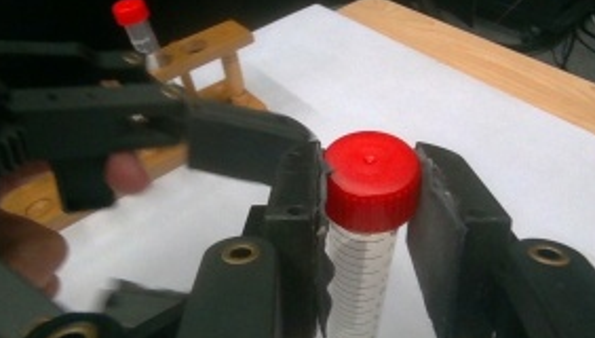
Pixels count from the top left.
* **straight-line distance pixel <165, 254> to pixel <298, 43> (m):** 0.29
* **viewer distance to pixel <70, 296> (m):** 0.31
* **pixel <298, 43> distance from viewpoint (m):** 0.51
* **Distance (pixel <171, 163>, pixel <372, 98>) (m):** 0.19
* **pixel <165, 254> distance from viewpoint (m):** 0.33
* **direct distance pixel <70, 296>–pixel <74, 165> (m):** 0.20
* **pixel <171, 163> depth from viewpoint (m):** 0.38
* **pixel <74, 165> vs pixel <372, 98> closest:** pixel <74, 165>
